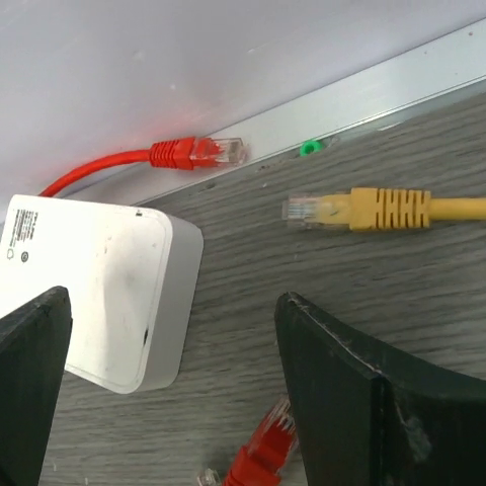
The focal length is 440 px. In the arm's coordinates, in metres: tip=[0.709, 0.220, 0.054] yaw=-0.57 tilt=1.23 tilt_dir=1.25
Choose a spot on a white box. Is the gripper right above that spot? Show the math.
White box: pixel (115, 252)
Spot straight below the gripper: (209, 309)
Offset right in the picture ≈ -0.028 m
Offset up in the picture ≈ 0.022 m
Picture right, in the arm's axes = (cos(yaw), sin(yaw)) = (cos(-0.57), sin(-0.57)) = (0.842, -0.540)
Picture up, in the arm's axes = (-sin(yaw), cos(yaw)) = (0.540, 0.842)
Move = offset right × picture right + offset up × picture up = -0.028 × (0.842, -0.540) + 0.022 × (0.540, 0.842) = (-0.012, 0.034) m
New position = tip + move = (0.709, 0.220) + (-0.012, 0.034) = (0.697, 0.254) m
Length of the move = √((-0.012)² + 0.034²) = 0.036 m
Lined up (within 0.02 m)? 0.036 ≥ 0.02, so no
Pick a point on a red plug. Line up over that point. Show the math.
Red plug: pixel (184, 154)
Spot straight below the gripper: (209, 309)
Offset right in the picture ≈ -0.009 m
Offset up in the picture ≈ 0.068 m
Picture right, in the arm's axes = (cos(yaw), sin(yaw)) = (cos(-0.57), sin(-0.57)) = (0.842, -0.540)
Picture up, in the arm's axes = (-sin(yaw), cos(yaw)) = (0.540, 0.842)
Move = offset right × picture right + offset up × picture up = -0.009 × (0.842, -0.540) + 0.068 × (0.540, 0.842) = (0.029, 0.062) m
New position = tip + move = (0.709, 0.220) + (0.029, 0.062) = (0.738, 0.282) m
Length of the move = √(0.029² + 0.062²) = 0.068 m
Lined up before the move (within 0.02 m)? 0.068 ≥ 0.02, so no
